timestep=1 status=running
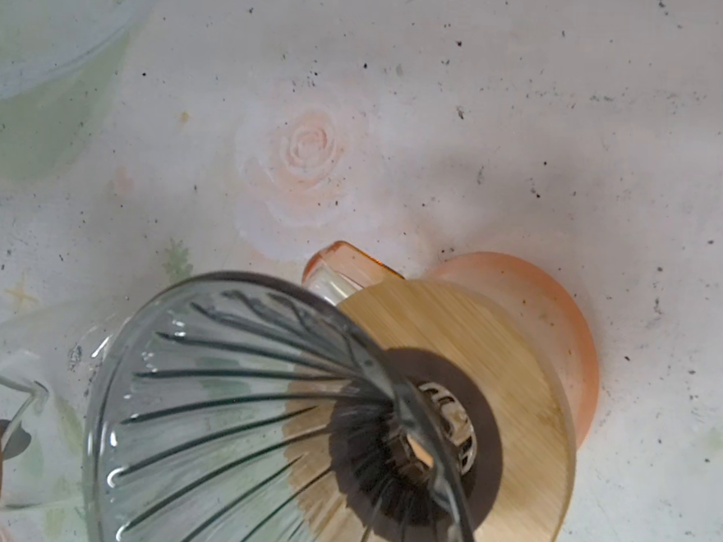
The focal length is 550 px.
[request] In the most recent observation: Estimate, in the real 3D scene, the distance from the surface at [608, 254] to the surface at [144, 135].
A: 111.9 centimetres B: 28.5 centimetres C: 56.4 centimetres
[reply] B
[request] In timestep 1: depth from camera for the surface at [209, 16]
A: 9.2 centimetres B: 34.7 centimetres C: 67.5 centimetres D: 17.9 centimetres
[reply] B
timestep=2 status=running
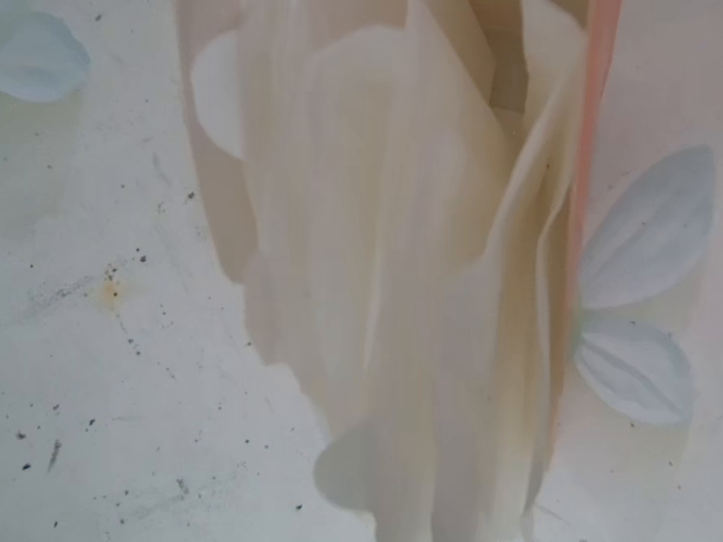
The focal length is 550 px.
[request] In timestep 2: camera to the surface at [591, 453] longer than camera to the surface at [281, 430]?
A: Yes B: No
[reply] B
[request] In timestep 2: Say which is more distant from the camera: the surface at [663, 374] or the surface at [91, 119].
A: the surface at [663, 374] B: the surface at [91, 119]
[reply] B
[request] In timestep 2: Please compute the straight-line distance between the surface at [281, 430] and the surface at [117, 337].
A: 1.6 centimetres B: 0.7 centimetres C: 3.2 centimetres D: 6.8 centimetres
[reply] D
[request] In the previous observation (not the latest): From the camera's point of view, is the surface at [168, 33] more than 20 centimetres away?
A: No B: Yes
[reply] B
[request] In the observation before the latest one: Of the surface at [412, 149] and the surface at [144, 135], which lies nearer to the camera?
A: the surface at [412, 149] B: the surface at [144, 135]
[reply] A
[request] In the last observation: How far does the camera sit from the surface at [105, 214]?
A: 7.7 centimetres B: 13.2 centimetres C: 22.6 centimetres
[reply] C
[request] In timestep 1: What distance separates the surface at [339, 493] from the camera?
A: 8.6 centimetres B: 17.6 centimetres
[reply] B
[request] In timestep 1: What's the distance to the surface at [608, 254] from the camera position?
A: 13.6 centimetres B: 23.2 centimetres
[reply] B
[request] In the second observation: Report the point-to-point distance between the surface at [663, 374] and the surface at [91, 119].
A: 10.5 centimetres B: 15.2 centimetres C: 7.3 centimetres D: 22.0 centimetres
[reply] D
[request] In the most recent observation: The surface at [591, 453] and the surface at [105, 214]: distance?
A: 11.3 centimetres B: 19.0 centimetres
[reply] B
